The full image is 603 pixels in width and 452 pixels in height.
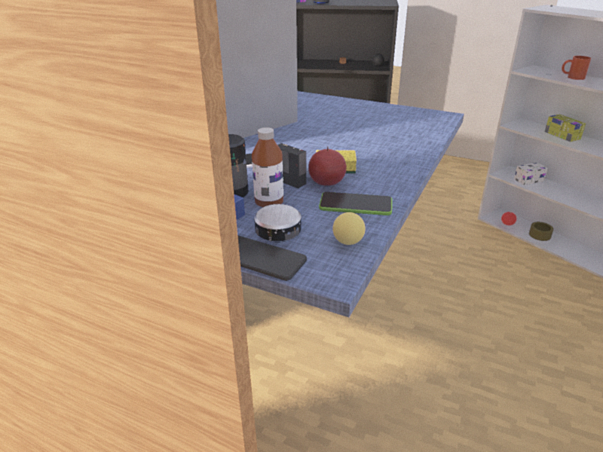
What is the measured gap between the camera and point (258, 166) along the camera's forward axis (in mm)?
924

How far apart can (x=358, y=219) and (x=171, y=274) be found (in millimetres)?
501

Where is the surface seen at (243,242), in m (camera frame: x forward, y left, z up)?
(0.847, 0.103, -0.028)

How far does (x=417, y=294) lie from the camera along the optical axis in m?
1.977

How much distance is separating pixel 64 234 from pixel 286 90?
1.003 metres

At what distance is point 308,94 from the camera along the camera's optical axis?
1.618 meters

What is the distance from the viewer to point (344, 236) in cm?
82.2

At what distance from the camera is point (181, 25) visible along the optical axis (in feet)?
0.844

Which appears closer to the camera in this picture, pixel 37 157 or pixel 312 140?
pixel 37 157

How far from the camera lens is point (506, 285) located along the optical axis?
2.023 metres

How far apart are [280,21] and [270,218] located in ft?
2.027

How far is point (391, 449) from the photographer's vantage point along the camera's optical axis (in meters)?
1.391

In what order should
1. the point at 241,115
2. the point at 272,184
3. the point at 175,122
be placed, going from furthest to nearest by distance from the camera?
the point at 241,115 → the point at 272,184 → the point at 175,122

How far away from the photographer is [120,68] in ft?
0.954

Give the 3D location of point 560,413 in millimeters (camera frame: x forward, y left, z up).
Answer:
(1490, -801, -579)

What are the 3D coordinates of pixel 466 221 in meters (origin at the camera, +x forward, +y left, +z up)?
(2.463, -0.846, 0.025)

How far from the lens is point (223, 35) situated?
44.55 inches

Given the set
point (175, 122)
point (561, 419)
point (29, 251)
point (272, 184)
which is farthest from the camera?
point (561, 419)

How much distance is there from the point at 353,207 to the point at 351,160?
6.82 inches

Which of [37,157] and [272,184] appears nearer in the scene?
[37,157]

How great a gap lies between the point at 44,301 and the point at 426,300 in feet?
5.447
